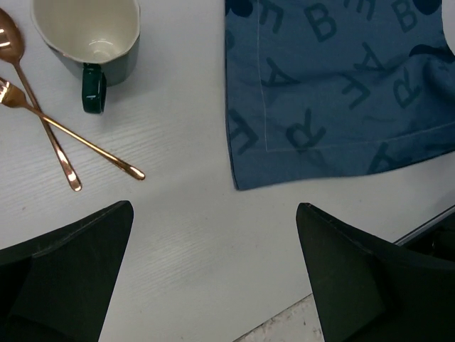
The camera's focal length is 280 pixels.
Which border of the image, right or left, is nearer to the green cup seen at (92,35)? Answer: left
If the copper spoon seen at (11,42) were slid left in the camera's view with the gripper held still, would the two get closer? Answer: no
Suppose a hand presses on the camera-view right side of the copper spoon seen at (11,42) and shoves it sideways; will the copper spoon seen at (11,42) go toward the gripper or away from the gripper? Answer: away from the gripper
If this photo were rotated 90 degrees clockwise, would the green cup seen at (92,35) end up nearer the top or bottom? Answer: top
